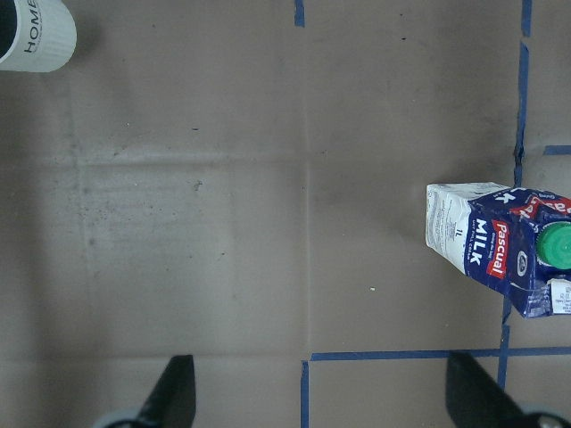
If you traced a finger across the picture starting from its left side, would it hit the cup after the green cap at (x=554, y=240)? no
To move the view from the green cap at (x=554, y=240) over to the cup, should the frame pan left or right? left
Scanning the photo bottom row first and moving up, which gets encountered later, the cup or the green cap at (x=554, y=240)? the cup
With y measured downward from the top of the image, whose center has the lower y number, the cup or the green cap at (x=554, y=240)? the cup
